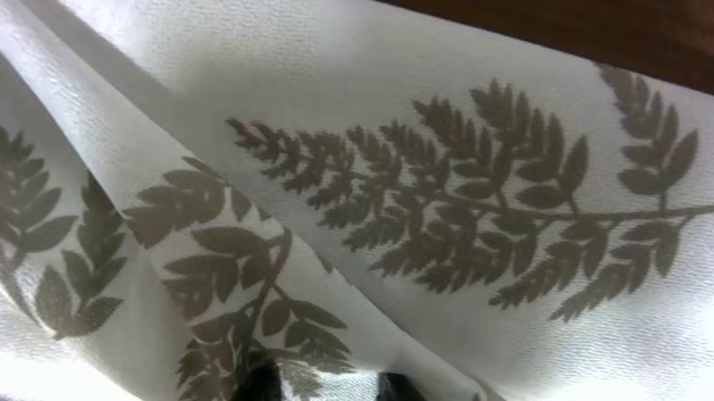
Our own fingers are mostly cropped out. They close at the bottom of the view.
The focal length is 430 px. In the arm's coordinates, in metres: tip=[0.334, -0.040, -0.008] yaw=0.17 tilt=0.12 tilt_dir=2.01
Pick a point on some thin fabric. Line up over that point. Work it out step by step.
Thin fabric: pixel (333, 184)
Going straight down, the gripper lands at: (316, 390)
Error right in the picture ≈ 0.003 m
Error up in the picture ≈ 0.045 m
Picture right, in the arm's axes = (cos(yaw), sin(yaw)) = (cos(0.17), sin(0.17)) = (0.986, 0.169)
Picture up, in the arm's axes = (-sin(yaw), cos(yaw)) = (-0.169, 0.986)
Move = error right · picture right + error up · picture up = 0.003 · (0.986, 0.169) + 0.045 · (-0.169, 0.986) = (-0.005, 0.045) m
New position = tip + move = (0.334, -0.040) + (-0.005, 0.045) = (0.329, 0.005) m
Distance to move = √((-0.005)² + 0.045²) = 0.045 m
Lined up before the move (within 0.02 m)? 0.045 ≥ 0.02, so no
